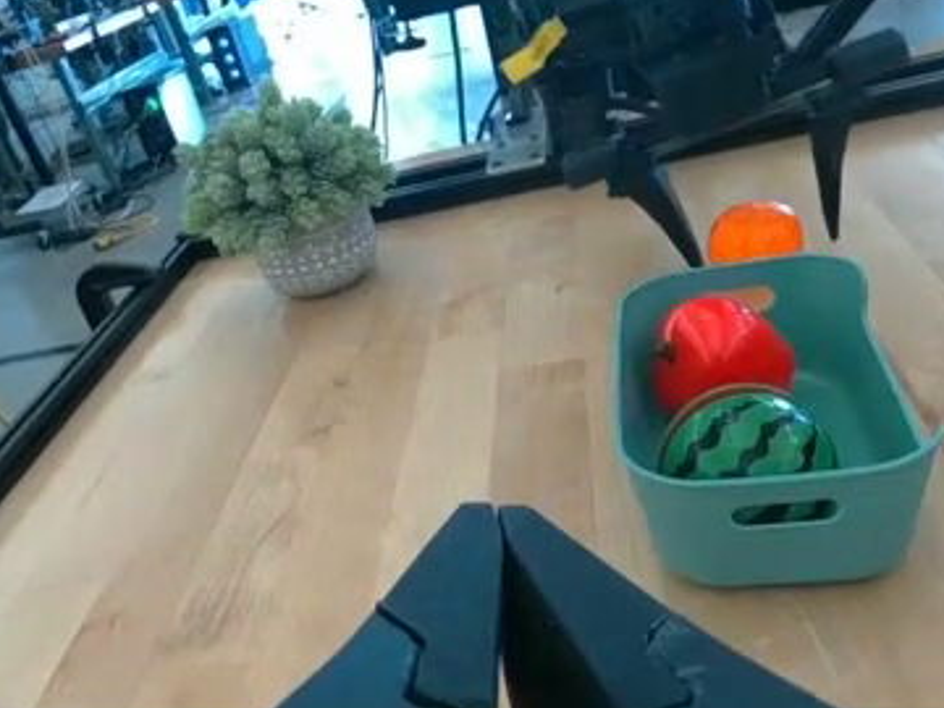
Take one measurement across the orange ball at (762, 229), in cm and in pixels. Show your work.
Actual span ~ 4.6 cm
Endpoints: (711, 236), (799, 225)
Apparent span = sqrt((799 - 711)**2 + (236 - 225)**2) = 89 px
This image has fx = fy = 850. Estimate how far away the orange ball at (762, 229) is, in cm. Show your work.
Depth = focal length * actual span / apparent span = 850 * 4.6 / 89 = 43.9 cm
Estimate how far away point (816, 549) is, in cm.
28.9
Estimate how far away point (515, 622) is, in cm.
8.8
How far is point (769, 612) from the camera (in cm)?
29.6
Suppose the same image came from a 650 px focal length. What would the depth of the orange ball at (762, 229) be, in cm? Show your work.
Depth = focal length * actual span / apparent span = 650 * 4.6 / 89 = 33.6 cm
